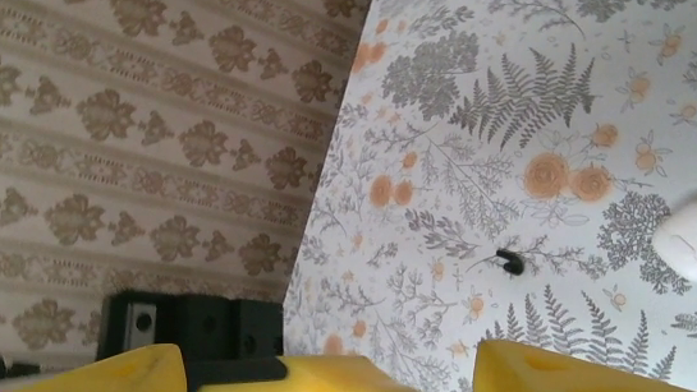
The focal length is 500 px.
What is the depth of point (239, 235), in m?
0.762
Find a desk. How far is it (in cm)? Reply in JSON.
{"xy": [576, 60], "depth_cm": 43.0}
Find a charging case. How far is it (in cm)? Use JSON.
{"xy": [693, 240], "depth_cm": 30.7}
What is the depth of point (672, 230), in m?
0.319
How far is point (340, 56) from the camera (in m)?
0.805
